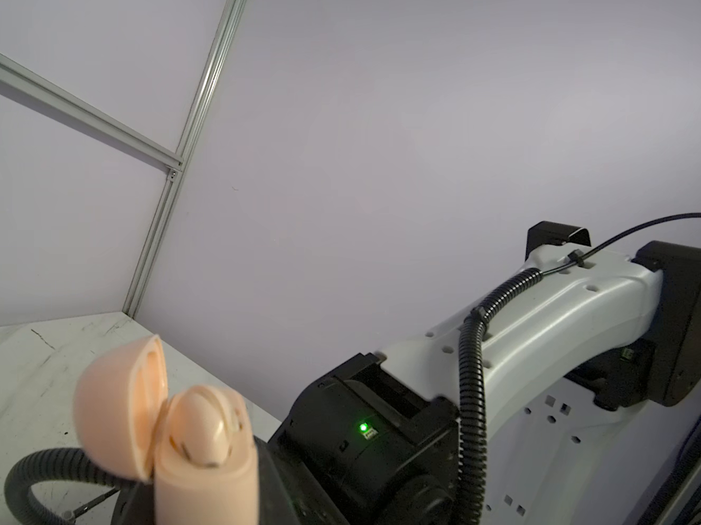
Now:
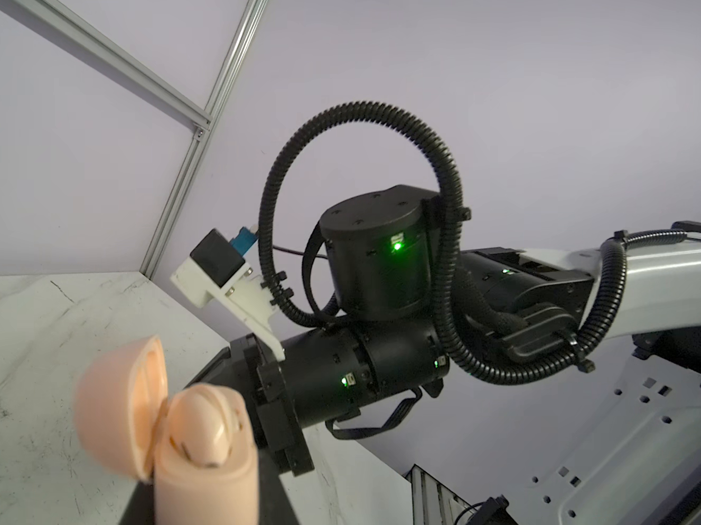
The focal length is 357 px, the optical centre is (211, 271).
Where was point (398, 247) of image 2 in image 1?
moved
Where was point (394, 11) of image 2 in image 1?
[342, 56]
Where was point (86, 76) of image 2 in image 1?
[58, 132]
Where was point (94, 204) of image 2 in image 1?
[73, 250]
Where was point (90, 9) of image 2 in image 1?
[58, 73]
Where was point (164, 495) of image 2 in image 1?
on the gripper
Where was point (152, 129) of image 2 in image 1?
[126, 174]
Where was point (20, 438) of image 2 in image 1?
[0, 495]
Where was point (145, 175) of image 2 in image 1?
[122, 218]
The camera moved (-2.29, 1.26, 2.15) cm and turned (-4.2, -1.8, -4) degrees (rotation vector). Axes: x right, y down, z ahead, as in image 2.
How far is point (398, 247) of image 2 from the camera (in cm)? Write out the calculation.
In image 1: it moved, so can't triangulate
Depth ≈ 20.1 cm
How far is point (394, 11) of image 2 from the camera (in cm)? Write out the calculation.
In image 1: (342, 56)
Lens distortion: small, but non-square pixels can throw off triangulation
Depth ≈ 68.4 cm
